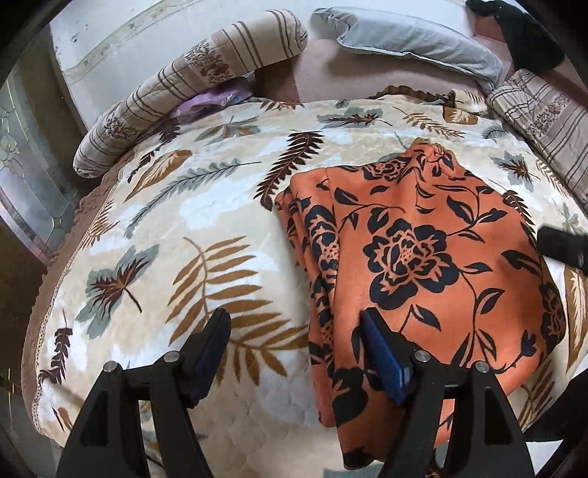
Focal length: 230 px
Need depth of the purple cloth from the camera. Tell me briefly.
The range from the camera to the purple cloth is 0.427m.
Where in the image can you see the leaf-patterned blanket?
183,220
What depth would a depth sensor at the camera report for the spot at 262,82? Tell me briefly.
The distance between the lens and the spot at 262,82 is 0.496m.
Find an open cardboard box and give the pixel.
I'd need a view that shows the open cardboard box, and this one doesn't.
